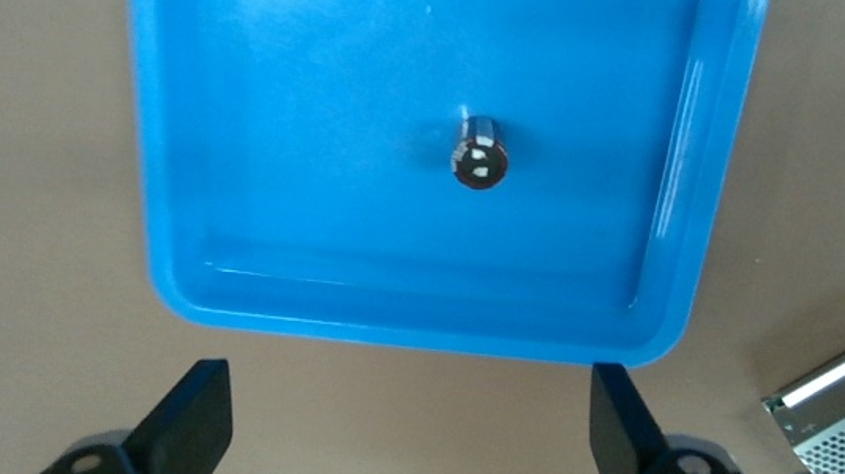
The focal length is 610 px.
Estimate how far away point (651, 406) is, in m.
0.43
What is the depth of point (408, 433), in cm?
44.5
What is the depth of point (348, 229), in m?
0.39
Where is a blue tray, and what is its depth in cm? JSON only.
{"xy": [326, 27], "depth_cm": 35.1}
